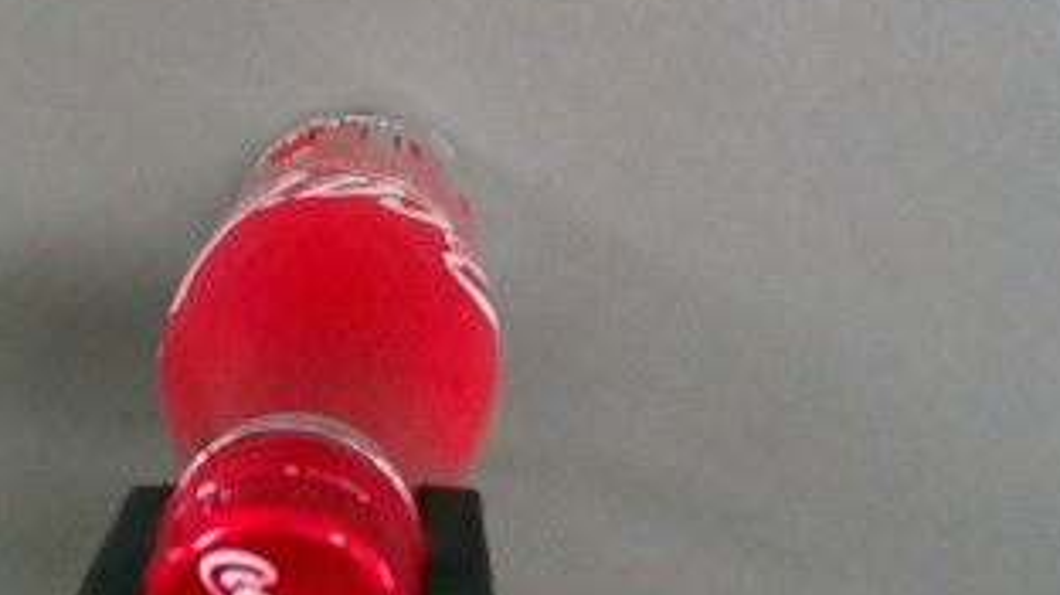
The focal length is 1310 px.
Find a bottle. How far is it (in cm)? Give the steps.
Pixel: (331, 334)
Endpoints: (169, 423), (481, 445)
Span in pixels = √((481 - 169)² + (445 - 423)²) = 313 px
Physical span ≈ 4.0 cm
Distance = focal length · physical span / span in pixels = 1310 · 4.0 / 313 = 16.7 cm
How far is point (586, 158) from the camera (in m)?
0.30
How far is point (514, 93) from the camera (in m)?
0.30
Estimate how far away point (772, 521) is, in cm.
31.2
